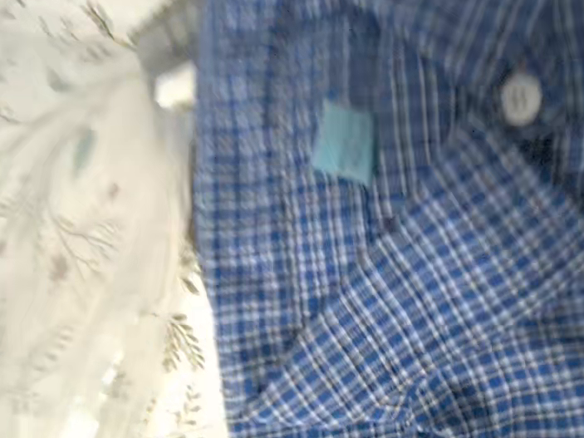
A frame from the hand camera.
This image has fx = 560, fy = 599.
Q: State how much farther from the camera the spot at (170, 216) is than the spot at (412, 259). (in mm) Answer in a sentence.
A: I'd say 118 millimeters.
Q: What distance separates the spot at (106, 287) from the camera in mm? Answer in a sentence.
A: It's 293 millimeters away.
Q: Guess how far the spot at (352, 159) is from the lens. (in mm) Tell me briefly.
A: Around 173 millimeters.
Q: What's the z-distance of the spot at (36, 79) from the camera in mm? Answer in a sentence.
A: I'd say 334 millimeters.
